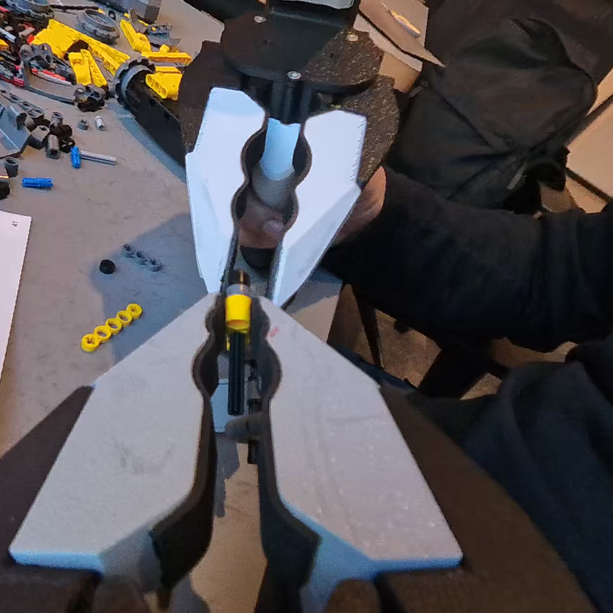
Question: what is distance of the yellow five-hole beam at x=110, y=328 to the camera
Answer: about 21 cm

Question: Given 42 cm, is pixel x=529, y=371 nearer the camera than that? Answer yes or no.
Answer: yes

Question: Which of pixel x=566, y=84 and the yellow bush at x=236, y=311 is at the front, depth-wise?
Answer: the yellow bush at x=236, y=311

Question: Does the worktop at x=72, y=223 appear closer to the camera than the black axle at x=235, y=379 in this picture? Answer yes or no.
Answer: no

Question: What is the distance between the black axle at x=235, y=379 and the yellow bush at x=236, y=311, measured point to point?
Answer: about 2 cm

